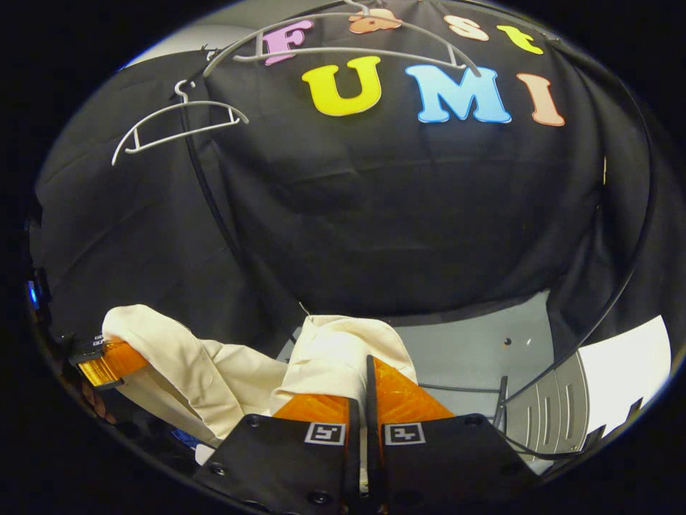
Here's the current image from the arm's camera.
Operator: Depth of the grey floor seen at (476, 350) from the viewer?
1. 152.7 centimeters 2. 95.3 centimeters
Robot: 2
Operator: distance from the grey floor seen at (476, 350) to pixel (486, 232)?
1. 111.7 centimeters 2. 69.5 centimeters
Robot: 2
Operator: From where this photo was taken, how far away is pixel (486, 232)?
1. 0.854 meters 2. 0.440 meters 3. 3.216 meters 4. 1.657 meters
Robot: 1
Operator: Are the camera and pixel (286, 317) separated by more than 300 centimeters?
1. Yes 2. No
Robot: 2
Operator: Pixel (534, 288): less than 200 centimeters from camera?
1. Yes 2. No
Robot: 1
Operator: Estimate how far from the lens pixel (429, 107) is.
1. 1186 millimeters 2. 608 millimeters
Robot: 2
